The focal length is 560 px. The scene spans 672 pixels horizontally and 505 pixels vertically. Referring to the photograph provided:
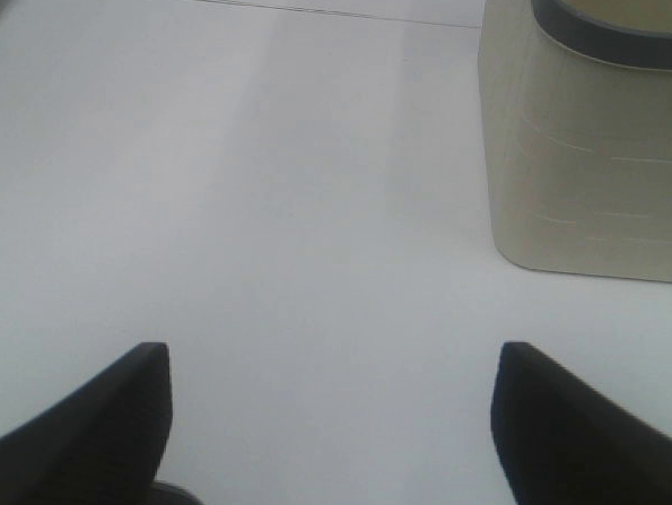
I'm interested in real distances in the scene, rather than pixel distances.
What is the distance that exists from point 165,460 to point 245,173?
10.17 inches

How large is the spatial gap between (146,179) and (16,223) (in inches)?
4.33

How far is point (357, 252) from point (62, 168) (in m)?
0.285

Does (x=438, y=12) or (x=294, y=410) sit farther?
(x=438, y=12)

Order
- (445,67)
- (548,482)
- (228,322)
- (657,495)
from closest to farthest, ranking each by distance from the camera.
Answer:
(657,495) < (548,482) < (228,322) < (445,67)

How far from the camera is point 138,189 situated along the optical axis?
0.501 meters

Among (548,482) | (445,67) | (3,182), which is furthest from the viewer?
(445,67)

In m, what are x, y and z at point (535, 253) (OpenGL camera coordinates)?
(0.149, -0.001, -0.425)

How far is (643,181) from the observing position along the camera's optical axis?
1.140 ft

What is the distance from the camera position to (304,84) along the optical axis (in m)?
0.604

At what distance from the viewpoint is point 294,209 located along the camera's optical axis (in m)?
0.485

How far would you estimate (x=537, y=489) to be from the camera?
0.337 ft

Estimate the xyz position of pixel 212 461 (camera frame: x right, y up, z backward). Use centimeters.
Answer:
(-7.5, -12.7, -35.0)

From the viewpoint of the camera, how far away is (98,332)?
1.336 feet

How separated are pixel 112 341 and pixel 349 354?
16.8 cm

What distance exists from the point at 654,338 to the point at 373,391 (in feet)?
0.667

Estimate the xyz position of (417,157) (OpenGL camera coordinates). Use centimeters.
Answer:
(7.6, 8.9, -52.9)

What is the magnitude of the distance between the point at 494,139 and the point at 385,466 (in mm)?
274

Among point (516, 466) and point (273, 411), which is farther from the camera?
point (273, 411)

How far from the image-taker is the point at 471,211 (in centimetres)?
48.4

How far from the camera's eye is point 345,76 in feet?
2.013

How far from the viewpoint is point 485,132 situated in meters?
0.532

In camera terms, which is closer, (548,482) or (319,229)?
(548,482)
